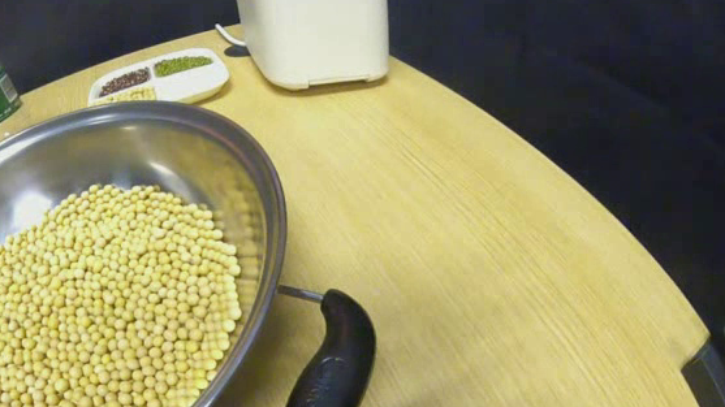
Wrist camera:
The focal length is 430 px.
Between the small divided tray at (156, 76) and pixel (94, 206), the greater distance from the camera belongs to the small divided tray at (156, 76).
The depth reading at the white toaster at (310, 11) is 13 inches.
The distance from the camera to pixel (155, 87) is 16 inches.
